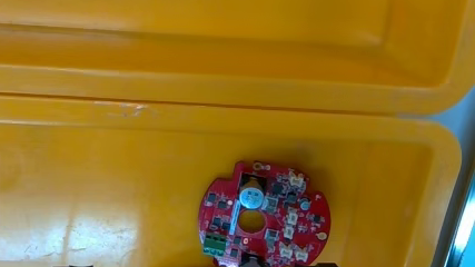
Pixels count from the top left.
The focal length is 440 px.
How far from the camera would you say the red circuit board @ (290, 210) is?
~29.6 cm
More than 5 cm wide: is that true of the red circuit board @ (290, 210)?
Yes
